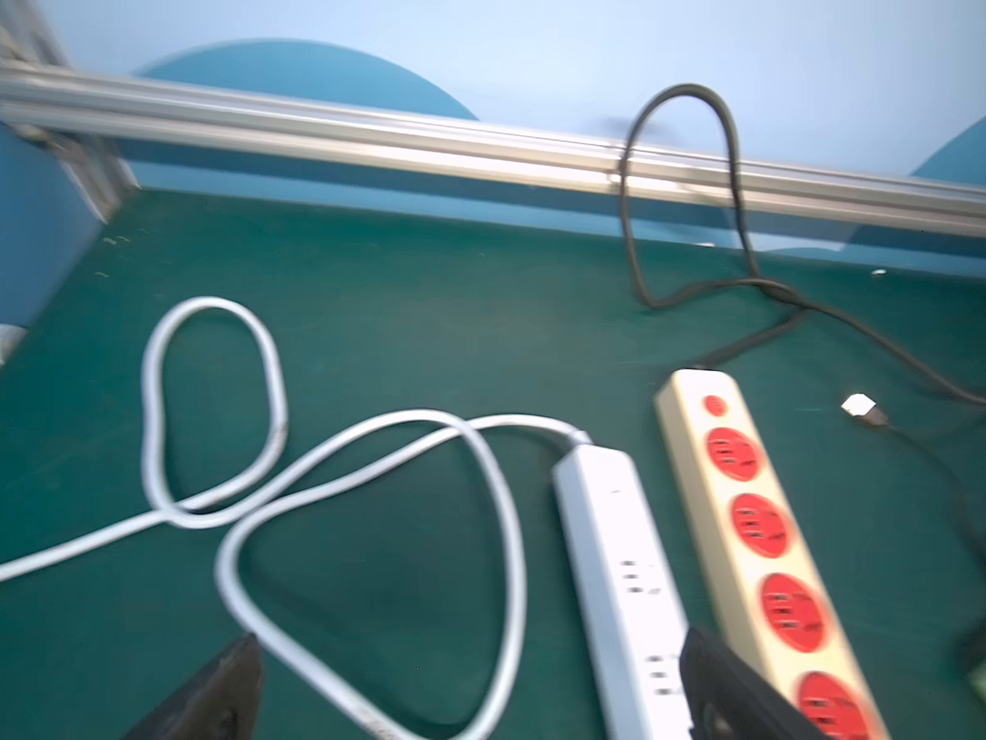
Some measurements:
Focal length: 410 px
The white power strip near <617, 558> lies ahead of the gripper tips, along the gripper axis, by 94 mm.
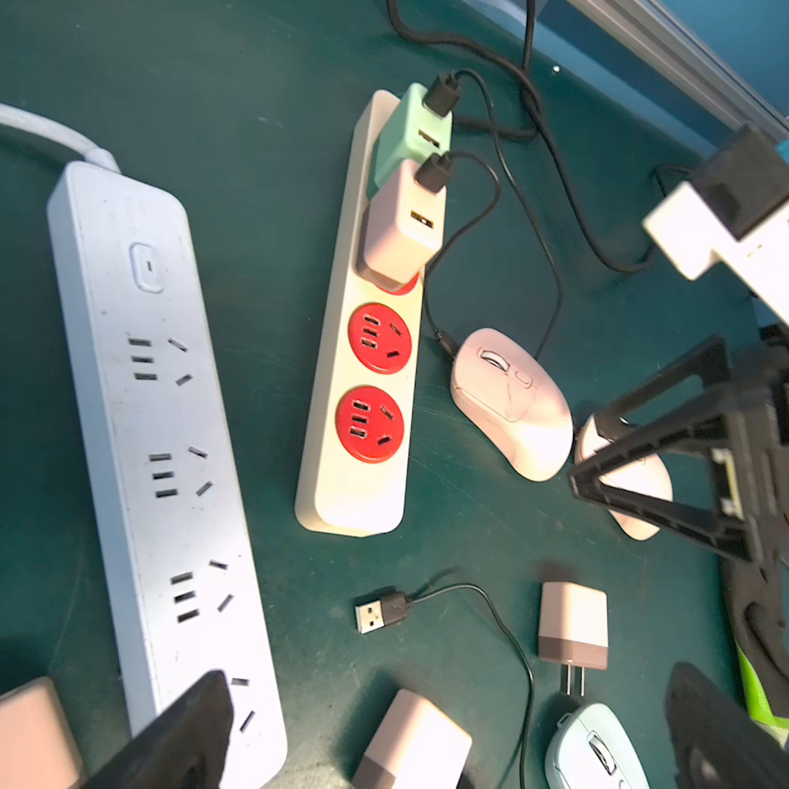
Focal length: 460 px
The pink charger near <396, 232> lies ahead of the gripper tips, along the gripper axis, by 153 mm.
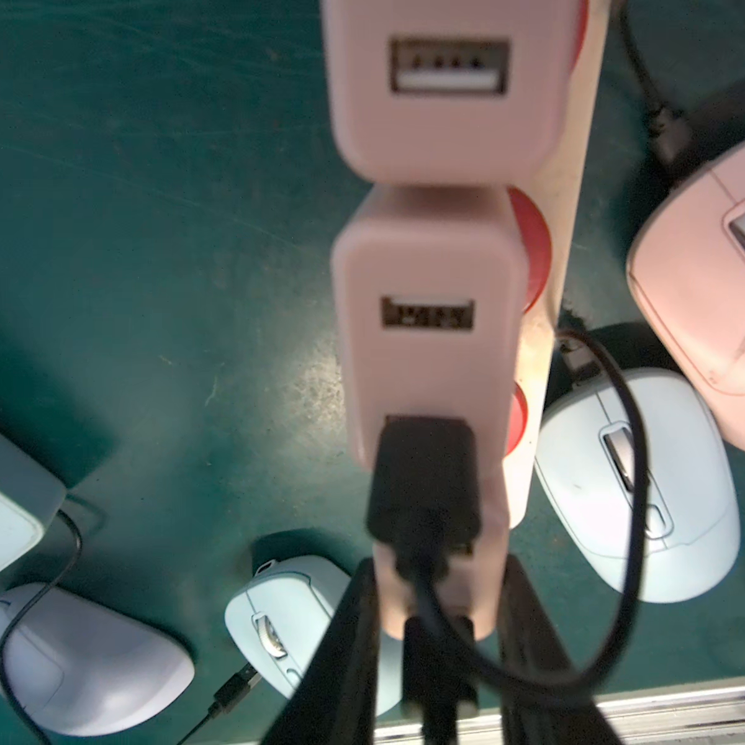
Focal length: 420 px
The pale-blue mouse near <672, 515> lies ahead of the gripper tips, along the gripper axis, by 38 mm.
